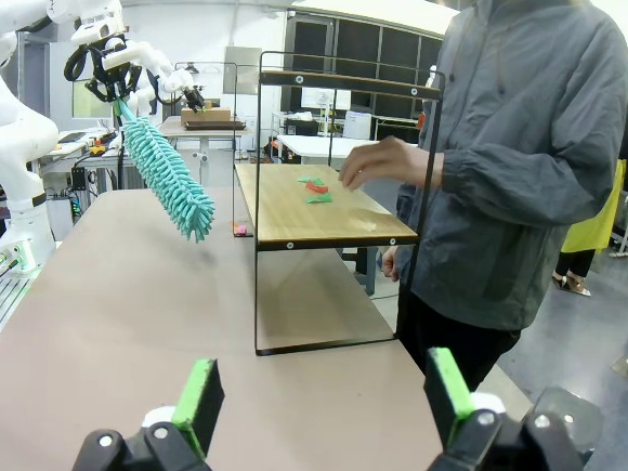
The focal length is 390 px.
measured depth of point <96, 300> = 56.2 centimeters
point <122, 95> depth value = 73.6 centimeters
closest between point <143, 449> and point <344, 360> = Point <143, 449>
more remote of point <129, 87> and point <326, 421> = Point <129, 87>
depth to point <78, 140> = 240.8 centimeters
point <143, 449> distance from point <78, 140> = 294.8 centimeters
